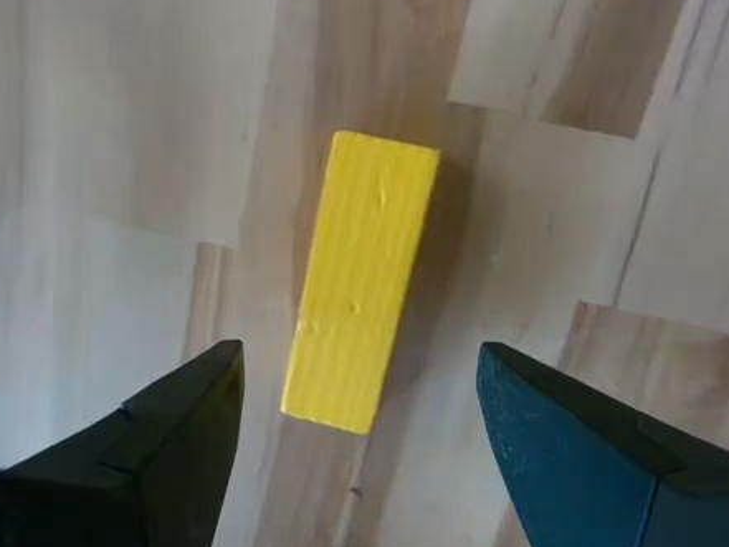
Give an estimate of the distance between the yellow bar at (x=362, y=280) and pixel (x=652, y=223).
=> About 6.9 centimeters.
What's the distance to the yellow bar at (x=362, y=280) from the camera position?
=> About 12.5 centimeters.
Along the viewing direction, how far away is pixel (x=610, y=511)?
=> About 7.0 centimeters.
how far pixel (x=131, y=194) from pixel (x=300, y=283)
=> About 5.1 centimeters.
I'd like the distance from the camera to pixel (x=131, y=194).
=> About 13.8 centimeters.
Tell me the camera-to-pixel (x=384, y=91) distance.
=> About 12.6 centimeters.
